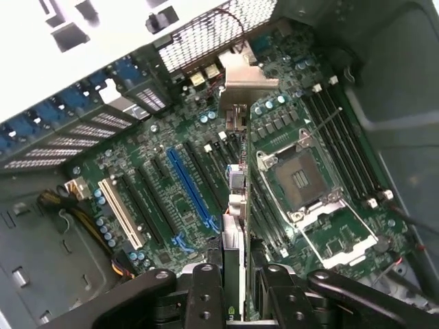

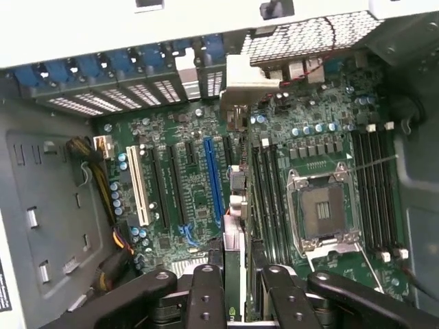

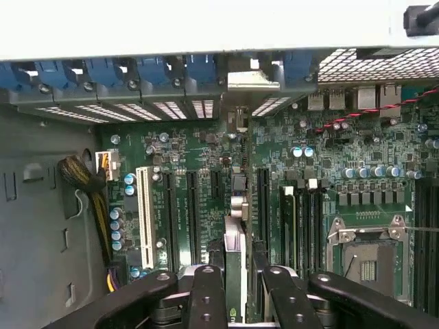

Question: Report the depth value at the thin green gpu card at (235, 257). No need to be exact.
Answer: 132 mm

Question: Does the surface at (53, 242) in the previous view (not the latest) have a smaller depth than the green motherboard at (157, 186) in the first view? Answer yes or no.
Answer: Yes

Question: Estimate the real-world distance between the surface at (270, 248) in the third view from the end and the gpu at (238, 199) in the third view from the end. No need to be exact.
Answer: 181 mm

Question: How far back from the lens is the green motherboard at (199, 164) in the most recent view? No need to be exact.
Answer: 235 mm

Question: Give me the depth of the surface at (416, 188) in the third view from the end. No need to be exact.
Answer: 273 mm

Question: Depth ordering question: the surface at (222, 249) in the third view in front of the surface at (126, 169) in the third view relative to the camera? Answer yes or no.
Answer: Yes

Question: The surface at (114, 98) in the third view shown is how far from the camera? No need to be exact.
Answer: 125 mm

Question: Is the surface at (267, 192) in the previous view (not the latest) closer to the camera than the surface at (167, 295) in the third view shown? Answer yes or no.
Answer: No

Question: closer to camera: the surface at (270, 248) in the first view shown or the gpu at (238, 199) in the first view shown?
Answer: The gpu at (238, 199) in the first view shown

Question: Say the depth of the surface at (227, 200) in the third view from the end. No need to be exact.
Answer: 309 mm

